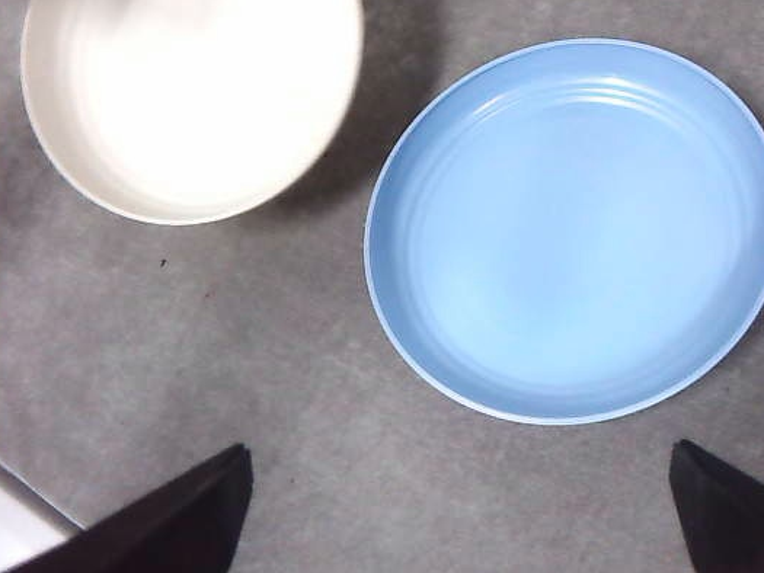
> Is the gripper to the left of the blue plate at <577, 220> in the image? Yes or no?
Yes.
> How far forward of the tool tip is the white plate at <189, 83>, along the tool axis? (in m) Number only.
0.316
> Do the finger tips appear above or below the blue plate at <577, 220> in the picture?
Below.
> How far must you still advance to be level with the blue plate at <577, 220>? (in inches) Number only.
8.8
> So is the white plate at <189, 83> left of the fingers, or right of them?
left
